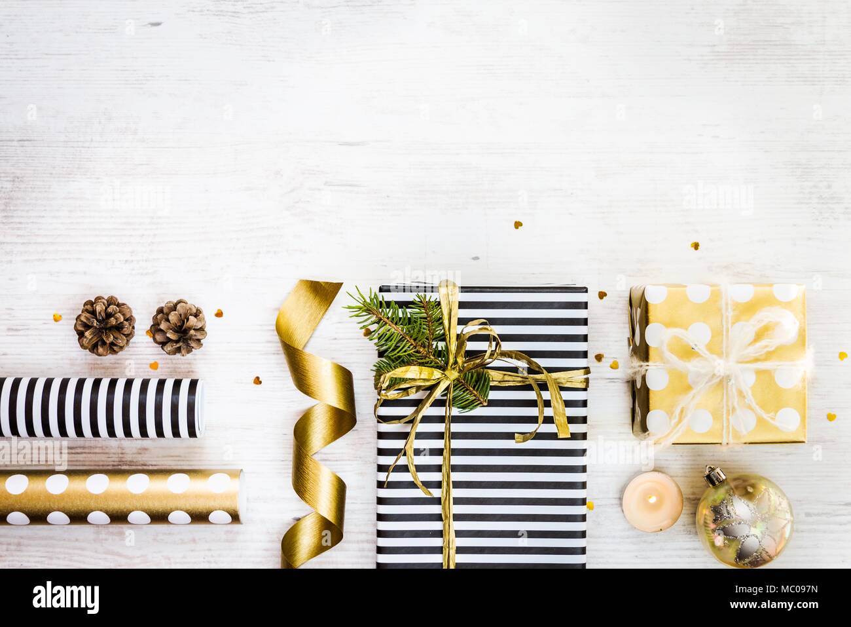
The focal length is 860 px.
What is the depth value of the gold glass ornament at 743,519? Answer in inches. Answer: 20.5 inches.
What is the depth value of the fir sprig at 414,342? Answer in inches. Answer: 20.3 inches.
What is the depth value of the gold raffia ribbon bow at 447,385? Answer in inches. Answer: 20.4 inches.
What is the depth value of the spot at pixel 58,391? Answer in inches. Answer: 21.5 inches.
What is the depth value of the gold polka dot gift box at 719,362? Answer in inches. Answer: 20.6 inches.
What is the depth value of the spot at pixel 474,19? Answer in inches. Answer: 22.5 inches.
